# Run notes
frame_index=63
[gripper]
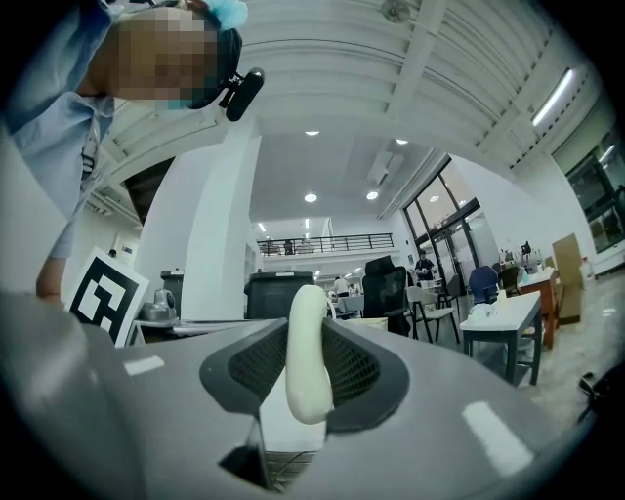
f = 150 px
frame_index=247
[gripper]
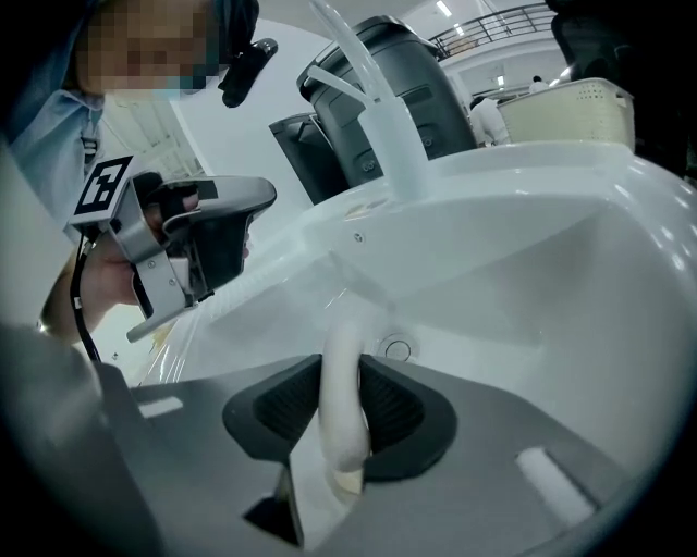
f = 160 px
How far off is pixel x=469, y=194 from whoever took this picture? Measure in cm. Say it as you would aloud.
Twelve centimetres.
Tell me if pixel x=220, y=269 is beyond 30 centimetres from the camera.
No.
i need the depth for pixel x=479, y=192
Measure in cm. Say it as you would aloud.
Twelve centimetres.
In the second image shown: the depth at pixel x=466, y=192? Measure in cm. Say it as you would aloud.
Thirteen centimetres.
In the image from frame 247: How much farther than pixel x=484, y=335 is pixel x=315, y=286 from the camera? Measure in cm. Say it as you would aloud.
Sixteen centimetres.
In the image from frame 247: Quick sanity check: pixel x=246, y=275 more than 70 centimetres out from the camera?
No.
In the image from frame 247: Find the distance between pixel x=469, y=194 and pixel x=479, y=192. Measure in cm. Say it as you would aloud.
One centimetre.
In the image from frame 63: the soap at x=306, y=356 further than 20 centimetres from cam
No.
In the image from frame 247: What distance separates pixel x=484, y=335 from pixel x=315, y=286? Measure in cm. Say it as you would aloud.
Thirty centimetres.
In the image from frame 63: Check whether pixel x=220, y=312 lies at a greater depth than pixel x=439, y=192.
No.
